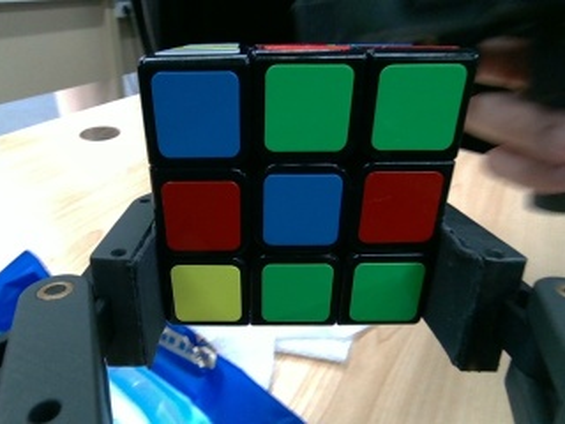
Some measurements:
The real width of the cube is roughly 6.2 centimetres.
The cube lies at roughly 7.9 centimetres from the camera.
